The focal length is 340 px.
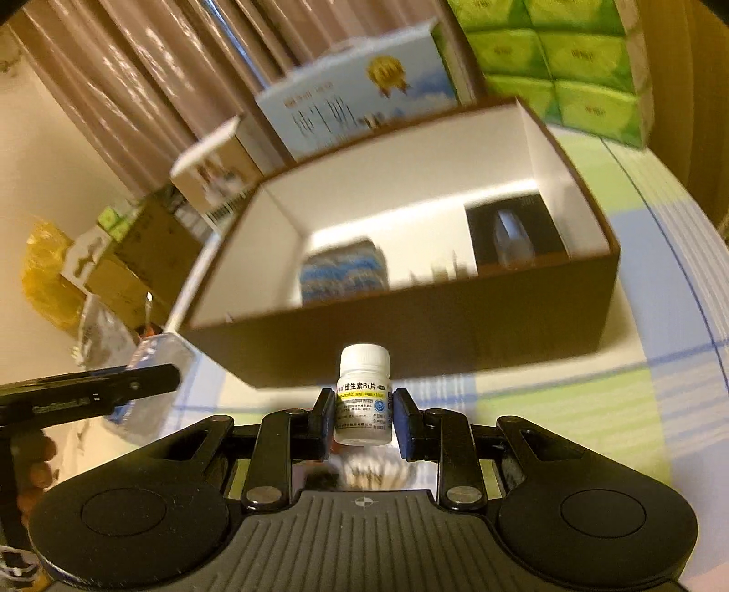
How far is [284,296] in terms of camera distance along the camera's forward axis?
1.415 ft

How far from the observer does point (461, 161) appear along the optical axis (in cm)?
36.1

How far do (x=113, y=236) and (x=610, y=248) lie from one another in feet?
5.370

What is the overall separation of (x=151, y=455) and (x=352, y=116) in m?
0.463

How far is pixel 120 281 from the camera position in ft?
3.218

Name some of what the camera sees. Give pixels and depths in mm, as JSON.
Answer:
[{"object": "brown cardboard box", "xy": [456, 328], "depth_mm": 216}, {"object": "small white pill bottle", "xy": [363, 401], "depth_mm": 133}]

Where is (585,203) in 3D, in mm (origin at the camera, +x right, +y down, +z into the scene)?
(145, -73, 180)

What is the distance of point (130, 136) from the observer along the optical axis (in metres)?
1.285

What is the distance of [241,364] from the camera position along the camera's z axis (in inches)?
12.24

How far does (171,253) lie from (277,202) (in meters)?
0.988

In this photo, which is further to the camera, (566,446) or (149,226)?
(149,226)

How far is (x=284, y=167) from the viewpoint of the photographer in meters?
0.400

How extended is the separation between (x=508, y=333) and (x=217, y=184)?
471 millimetres

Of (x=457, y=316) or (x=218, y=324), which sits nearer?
(x=457, y=316)

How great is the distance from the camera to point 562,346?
0.219 meters

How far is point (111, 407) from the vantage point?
143 mm

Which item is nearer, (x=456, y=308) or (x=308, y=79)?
(x=456, y=308)

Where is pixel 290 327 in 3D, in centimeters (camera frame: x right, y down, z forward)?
(-5.2, 0.9, 23.9)
